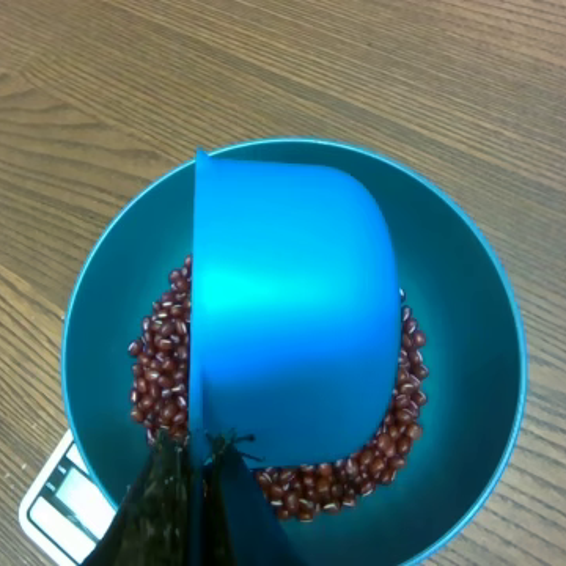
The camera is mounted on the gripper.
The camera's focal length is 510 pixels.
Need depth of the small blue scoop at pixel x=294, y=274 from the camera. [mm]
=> The small blue scoop at pixel x=294, y=274 sits about 106 millimetres away.
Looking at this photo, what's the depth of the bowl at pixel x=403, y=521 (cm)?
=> It's roughly 18.5 centimetres from the lens.
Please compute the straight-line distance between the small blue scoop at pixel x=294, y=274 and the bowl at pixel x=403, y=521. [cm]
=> About 13.0 centimetres.
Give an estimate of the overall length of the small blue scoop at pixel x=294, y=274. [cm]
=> Around 7.4 centimetres, longest side.
